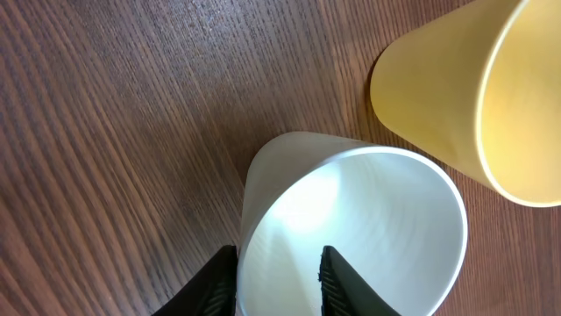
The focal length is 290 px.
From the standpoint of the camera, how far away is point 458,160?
98 millimetres

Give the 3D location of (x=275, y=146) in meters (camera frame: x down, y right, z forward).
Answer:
(-0.006, -0.003, 0.145)

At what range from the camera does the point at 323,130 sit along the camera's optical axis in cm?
16.4

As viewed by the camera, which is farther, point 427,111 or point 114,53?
point 114,53

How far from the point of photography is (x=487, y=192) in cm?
20.1

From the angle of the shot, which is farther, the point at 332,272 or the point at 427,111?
the point at 427,111

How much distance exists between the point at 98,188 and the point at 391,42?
0.178 m

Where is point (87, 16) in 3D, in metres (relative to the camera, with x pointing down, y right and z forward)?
(-0.065, -0.088, 0.128)

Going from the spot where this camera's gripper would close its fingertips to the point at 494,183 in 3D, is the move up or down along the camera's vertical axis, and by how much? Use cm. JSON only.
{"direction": "up", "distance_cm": 2.6}

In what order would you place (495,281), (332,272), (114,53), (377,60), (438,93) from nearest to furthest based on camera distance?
(332,272), (438,93), (114,53), (377,60), (495,281)

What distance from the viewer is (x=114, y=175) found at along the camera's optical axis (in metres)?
0.149

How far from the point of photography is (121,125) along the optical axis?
0.469ft

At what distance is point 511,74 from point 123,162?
0.198m

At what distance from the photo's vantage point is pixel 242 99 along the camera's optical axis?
151mm

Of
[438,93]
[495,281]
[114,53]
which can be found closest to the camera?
[438,93]

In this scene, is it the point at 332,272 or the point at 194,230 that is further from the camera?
the point at 194,230

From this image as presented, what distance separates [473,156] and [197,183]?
12.9 cm

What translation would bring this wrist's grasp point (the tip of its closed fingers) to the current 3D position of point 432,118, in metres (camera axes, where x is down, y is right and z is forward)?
(-0.048, 0.056, 0.008)

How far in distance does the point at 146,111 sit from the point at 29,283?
0.117 m

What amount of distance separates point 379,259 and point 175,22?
147 mm

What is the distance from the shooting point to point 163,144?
0.149 m

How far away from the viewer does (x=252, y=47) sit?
0.145 meters

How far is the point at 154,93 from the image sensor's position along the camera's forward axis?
0.466 feet

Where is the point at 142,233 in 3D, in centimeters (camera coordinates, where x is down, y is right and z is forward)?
(4.3, -7.9, 16.0)

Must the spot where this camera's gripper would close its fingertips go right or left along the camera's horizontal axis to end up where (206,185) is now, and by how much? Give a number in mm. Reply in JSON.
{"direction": "left", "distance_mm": 41}

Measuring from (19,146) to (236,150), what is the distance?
0.104 m

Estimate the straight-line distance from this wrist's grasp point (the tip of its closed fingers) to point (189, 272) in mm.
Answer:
101
